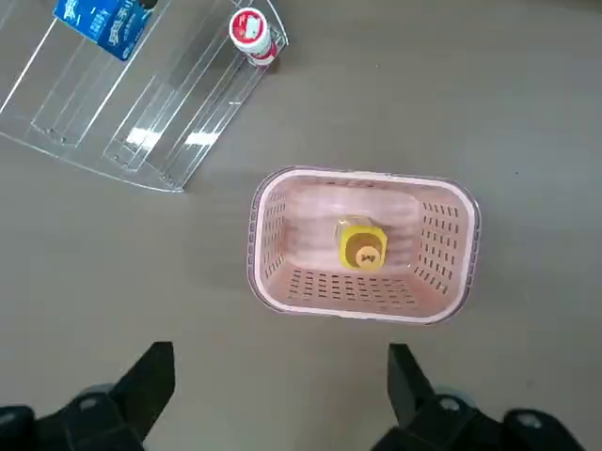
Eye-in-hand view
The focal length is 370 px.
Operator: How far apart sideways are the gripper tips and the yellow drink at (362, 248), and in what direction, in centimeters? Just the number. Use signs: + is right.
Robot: 7.5
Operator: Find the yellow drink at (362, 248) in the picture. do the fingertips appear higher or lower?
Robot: lower
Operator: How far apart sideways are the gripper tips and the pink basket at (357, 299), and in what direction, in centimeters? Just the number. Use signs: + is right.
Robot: 8.5
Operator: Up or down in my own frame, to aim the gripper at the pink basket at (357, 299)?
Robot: down
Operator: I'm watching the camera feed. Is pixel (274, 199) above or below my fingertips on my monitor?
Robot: above
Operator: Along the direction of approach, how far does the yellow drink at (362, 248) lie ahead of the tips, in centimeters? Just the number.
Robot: 28.0
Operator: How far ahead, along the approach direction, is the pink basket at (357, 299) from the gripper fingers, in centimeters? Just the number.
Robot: 38.8
